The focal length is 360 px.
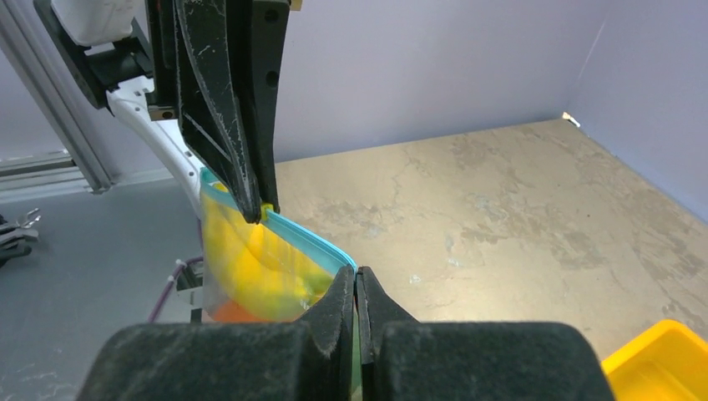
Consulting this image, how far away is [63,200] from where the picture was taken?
0.635m

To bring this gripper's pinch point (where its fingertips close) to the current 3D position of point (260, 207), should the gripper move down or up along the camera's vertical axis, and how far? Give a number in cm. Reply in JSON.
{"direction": "up", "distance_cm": 2.5}

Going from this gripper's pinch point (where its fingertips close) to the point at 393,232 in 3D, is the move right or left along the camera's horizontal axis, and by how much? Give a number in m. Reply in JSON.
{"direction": "right", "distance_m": 0.056}

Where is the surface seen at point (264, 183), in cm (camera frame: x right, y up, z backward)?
(-5.7, 1.3, -21.5)

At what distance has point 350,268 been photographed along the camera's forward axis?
0.426ft

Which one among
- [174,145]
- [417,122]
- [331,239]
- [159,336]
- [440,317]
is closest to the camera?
[159,336]

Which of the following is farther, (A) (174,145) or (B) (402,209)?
(B) (402,209)

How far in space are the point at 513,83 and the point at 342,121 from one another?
15.47 inches

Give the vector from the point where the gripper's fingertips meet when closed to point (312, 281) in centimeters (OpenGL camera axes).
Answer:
(-2.4, -1.5, -4.7)

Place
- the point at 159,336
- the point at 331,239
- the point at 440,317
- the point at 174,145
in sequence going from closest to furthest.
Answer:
the point at 159,336, the point at 174,145, the point at 440,317, the point at 331,239

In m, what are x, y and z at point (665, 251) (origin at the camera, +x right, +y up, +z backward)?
(0.484, -0.074, -0.569)

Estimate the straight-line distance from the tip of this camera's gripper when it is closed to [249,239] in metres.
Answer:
0.120

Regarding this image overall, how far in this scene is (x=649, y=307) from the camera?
49.7 centimetres

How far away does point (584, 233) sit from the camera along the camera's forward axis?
59.7cm

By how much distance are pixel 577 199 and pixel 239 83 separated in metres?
0.652

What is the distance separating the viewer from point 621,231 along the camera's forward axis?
600mm

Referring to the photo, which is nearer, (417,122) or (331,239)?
(331,239)

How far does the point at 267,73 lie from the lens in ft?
0.664

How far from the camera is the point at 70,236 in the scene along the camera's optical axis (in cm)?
57.4

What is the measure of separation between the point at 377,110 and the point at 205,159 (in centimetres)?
56.7

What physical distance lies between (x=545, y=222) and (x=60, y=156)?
3.035 ft

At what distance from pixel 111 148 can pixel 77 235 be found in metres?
0.166

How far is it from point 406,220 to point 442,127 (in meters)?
0.312

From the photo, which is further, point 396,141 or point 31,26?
point 396,141

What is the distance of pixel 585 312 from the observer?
492mm

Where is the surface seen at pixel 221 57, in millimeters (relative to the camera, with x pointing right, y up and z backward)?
(-71, 76, -185)

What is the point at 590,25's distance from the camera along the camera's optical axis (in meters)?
0.759
